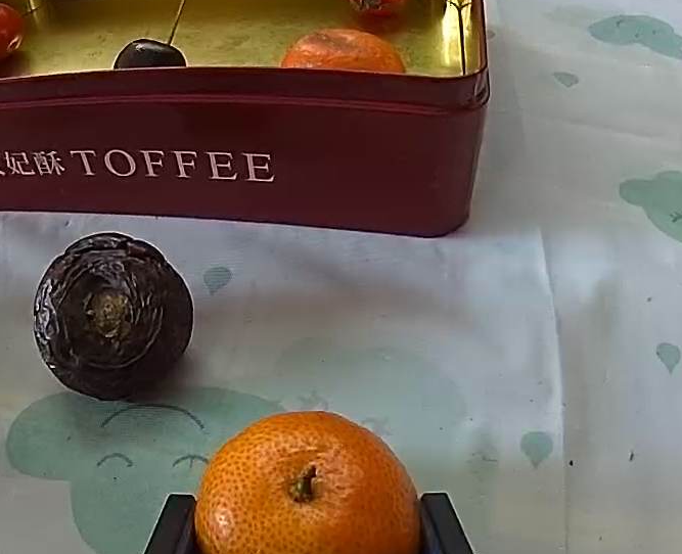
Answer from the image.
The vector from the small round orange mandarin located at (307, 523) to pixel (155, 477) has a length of 2.1 inches.
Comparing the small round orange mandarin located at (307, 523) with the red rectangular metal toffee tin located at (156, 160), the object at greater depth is the red rectangular metal toffee tin.
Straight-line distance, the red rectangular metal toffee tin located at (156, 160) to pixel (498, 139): 4.6 inches.
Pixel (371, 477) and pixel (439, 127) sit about 3.6 inches from each other.
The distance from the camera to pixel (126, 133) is 6.5 inches.
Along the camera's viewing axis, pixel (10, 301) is 6.5 inches out.
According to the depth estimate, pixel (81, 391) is 5.4 inches from the camera.
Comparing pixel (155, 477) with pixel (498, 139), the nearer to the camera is pixel (155, 477).
